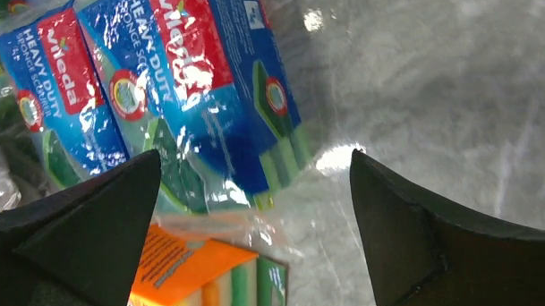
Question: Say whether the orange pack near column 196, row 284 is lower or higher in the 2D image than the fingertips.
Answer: lower

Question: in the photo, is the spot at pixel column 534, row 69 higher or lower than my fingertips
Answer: higher

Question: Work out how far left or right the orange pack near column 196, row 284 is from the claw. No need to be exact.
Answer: left: 4 cm

